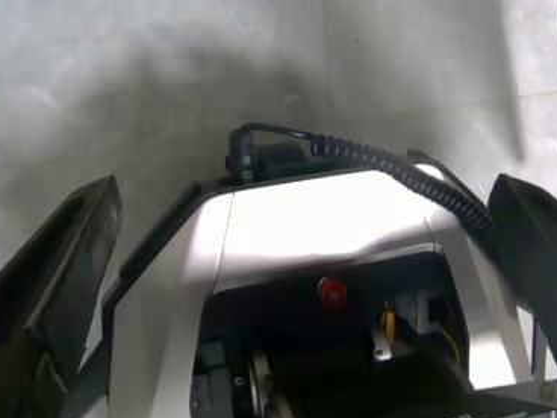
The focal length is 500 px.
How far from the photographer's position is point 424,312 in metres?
0.545

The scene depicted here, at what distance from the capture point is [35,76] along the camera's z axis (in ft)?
1.902

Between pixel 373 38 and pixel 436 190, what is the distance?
293 mm

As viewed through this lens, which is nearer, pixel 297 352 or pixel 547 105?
pixel 297 352

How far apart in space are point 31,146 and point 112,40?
0.165m

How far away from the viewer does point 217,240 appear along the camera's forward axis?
0.457 m

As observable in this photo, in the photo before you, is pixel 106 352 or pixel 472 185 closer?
pixel 106 352

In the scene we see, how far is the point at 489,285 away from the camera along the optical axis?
525 mm

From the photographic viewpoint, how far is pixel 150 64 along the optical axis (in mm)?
610

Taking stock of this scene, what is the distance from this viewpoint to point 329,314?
501mm

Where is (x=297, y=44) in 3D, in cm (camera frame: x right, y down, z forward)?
(2.4, -21.6, 65.1)

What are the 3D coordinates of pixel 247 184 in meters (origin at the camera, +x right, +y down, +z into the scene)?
(-0.029, -0.023, 0.457)

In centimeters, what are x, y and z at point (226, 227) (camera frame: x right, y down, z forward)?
(-4.9, 1.7, 45.5)

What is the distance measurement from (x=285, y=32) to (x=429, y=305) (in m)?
0.383

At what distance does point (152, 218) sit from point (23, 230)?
0.541 ft

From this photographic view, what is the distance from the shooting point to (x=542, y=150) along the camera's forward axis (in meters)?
0.805

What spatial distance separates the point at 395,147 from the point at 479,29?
20.4 centimetres

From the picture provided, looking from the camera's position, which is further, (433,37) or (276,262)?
(433,37)

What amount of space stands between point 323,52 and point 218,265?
0.349m

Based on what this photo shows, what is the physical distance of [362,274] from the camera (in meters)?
0.499

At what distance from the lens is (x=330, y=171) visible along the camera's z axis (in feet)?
1.507
